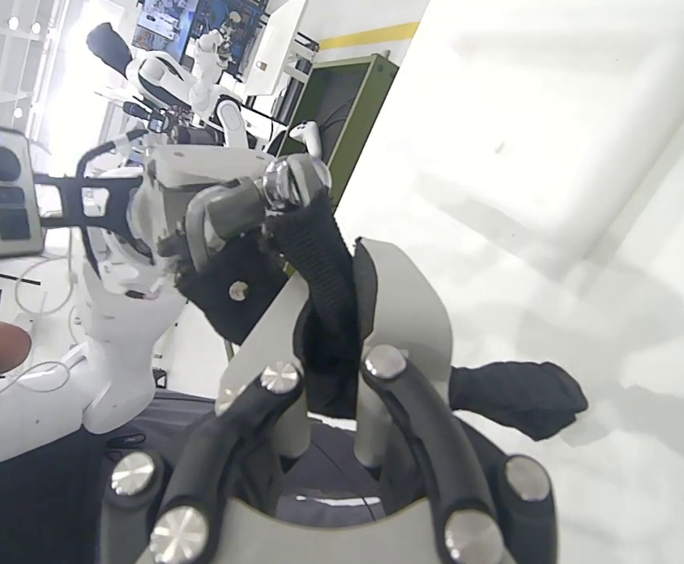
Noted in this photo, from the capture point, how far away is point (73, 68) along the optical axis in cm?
512.4

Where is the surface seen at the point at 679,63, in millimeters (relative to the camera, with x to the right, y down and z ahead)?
(204, -131, 223)

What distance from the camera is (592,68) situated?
0.961 ft

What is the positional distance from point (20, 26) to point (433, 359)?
7120mm

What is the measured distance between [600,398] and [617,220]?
0.406 ft

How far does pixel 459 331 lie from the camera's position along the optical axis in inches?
14.51

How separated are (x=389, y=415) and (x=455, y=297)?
12.46 inches

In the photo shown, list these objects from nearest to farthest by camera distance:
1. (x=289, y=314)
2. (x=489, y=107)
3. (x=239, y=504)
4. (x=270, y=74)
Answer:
(x=239, y=504), (x=289, y=314), (x=489, y=107), (x=270, y=74)

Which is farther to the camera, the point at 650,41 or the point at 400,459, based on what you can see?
the point at 650,41

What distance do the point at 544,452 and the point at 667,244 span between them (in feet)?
0.536

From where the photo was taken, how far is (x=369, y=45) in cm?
262.8

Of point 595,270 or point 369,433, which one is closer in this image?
point 369,433

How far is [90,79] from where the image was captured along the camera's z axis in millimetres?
5246

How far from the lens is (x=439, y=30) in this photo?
0.498 meters

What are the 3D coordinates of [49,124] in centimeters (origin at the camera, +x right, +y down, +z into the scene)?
(-414.9, -223.5, 522.2)

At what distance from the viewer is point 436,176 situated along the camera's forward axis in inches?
14.95

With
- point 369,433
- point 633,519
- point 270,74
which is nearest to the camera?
point 369,433

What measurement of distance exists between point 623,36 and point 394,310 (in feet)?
0.942

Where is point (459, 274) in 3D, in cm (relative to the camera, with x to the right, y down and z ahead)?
(11.7, -0.7, 38.7)

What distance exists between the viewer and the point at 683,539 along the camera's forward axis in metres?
0.203

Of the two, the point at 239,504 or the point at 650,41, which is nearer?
the point at 239,504

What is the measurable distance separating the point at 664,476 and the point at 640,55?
0.878 ft

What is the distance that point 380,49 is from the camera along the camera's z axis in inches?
97.57
